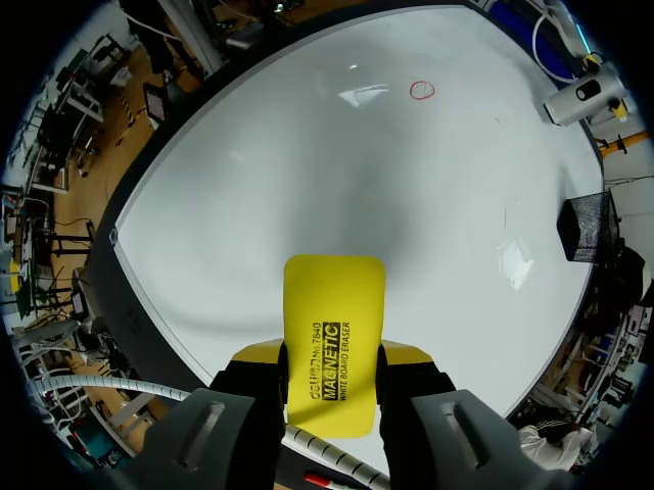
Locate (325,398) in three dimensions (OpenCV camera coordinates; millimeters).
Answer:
(-3, 70, 83)

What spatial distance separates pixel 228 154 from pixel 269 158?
0.043 m

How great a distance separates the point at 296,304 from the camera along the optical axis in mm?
91

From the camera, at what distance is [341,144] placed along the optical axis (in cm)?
17.0

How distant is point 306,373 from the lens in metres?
0.086

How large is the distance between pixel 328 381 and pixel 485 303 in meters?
0.177

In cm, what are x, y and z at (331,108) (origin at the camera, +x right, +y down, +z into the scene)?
(-0.1, -13.1, 17.0)

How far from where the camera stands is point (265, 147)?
0.556 ft

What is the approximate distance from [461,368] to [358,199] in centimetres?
20.0

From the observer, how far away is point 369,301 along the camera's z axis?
0.300 feet

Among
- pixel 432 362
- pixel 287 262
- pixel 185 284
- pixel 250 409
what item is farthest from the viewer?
pixel 185 284

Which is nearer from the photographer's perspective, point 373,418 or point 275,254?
point 373,418

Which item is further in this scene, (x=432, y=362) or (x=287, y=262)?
(x=287, y=262)

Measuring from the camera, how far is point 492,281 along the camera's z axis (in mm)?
171

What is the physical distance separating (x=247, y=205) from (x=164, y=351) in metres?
0.195

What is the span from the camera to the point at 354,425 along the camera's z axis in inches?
3.26

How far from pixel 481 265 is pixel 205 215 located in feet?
0.857

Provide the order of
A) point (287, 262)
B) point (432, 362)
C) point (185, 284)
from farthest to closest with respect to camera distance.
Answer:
1. point (185, 284)
2. point (287, 262)
3. point (432, 362)

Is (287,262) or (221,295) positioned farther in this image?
(221,295)

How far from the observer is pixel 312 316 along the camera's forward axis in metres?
0.090

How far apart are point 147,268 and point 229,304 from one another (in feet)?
0.368

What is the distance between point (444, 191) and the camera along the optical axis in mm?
170

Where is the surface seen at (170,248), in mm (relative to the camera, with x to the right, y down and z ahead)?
(-159, -1, 169)
